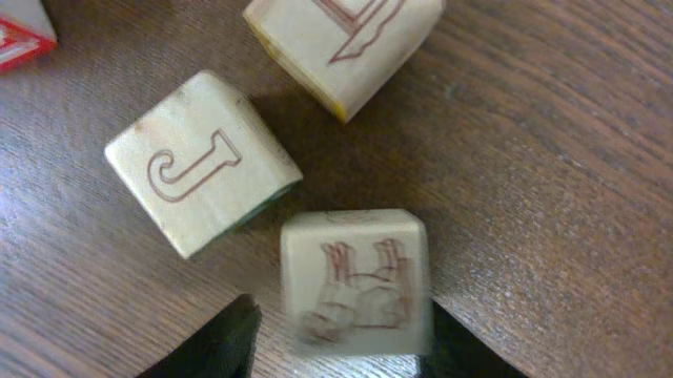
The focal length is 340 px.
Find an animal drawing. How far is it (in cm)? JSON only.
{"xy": [358, 278], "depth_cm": 7.3}
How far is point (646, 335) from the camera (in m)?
0.105
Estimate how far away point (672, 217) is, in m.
0.103
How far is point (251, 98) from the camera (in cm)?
10.3
